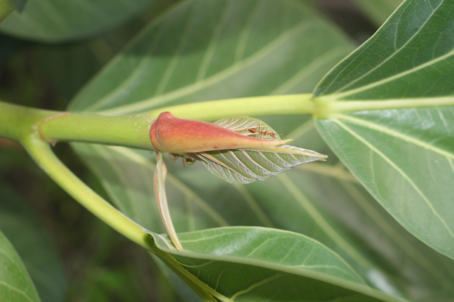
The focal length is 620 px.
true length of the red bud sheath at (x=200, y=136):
4 centimeters
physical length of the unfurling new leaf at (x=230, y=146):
5 centimeters
